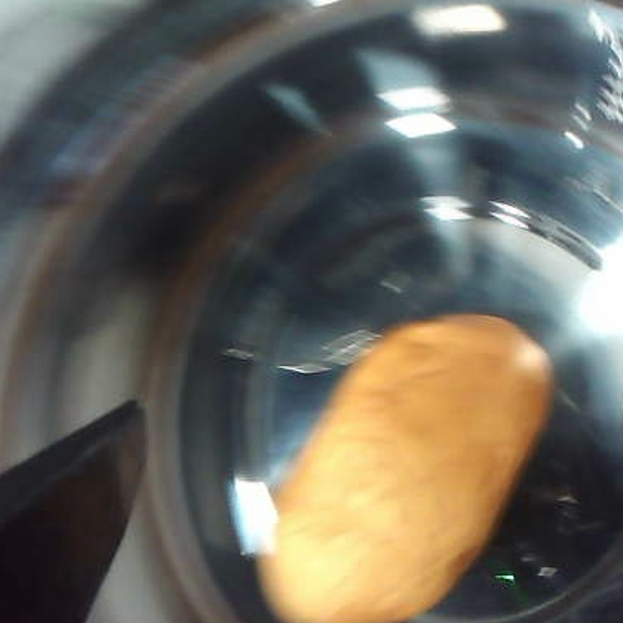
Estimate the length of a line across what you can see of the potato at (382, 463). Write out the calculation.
Physical size ≈ 4.8 cm
Edge pixels: (316, 425), (493, 529)
Apparent size = sqrt((493 - 316)^2 + (529 - 425)^2) = 205 px
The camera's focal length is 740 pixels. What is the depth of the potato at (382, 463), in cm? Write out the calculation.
Depth = focal length * physical size / apparent size = 740 * 4.8 / 205 = 17.3 cm
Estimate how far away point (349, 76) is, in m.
0.217
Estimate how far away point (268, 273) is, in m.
0.249
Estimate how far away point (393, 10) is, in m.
0.198
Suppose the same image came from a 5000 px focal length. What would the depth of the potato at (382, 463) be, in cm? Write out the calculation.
Depth = focal length * physical size / apparent size = 5000 * 4.8 / 205 = 117.1 cm
